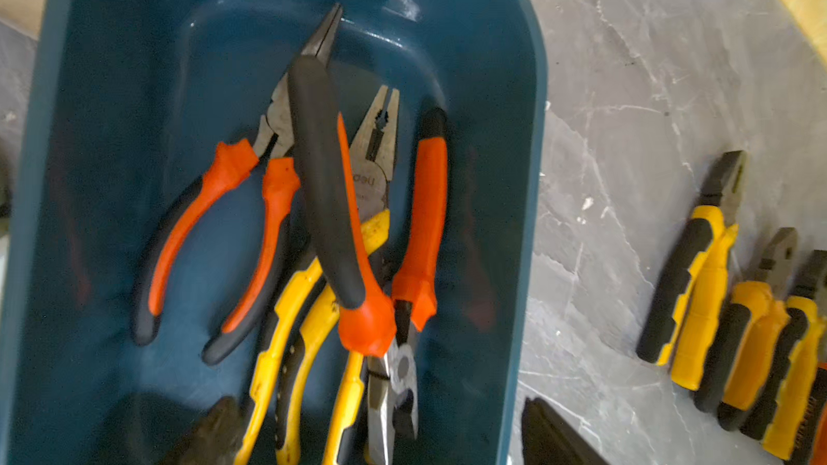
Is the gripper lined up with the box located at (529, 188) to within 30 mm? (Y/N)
N
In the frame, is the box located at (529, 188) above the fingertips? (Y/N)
Y
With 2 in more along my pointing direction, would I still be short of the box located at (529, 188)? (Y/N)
Y
